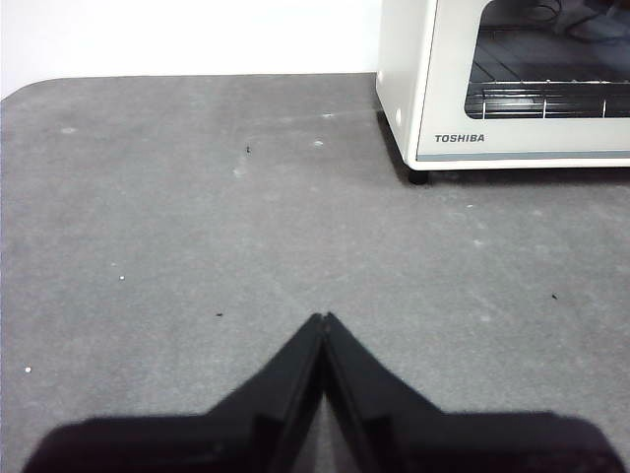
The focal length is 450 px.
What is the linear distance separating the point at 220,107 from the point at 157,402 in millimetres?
426

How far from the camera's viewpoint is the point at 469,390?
237 mm

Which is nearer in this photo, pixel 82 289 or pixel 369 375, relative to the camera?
pixel 369 375

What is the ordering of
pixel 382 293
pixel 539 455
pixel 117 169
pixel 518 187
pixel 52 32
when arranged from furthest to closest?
pixel 52 32, pixel 117 169, pixel 518 187, pixel 382 293, pixel 539 455

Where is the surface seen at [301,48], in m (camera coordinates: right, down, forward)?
(-0.031, -0.280, 0.667)

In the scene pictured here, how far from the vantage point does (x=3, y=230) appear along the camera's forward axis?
1.173ft

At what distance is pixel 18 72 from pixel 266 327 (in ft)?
2.12

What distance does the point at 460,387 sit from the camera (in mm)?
238

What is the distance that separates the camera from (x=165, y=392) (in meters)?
0.24

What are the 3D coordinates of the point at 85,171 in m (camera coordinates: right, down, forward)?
(-0.229, -0.063, 0.434)

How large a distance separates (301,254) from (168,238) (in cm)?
10.5

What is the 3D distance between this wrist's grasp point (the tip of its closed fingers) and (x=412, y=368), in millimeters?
141

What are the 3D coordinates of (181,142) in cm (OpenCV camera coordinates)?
(-15.4, -10.4, 48.9)

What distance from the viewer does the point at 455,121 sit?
14.32 inches

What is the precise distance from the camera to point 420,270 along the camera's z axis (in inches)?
12.42

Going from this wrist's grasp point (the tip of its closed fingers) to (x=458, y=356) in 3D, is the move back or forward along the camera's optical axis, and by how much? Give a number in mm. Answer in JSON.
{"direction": "forward", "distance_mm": 132}

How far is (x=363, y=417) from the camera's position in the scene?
7.6cm

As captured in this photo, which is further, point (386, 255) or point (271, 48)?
point (271, 48)

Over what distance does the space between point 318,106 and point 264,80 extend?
0.14 m

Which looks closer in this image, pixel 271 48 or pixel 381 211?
pixel 381 211

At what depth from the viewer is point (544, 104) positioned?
0.36 meters

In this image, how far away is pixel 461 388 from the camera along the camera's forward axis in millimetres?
238

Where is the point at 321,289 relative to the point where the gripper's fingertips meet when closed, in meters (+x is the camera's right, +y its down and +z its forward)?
(-0.002, 0.005, 0.177)

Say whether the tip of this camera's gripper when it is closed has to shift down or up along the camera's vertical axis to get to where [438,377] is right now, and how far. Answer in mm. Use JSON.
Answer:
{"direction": "down", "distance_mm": 47}

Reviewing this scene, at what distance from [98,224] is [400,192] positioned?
0.838ft

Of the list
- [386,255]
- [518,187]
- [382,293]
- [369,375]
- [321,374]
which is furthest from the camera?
[518,187]

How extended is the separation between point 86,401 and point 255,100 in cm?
45.3
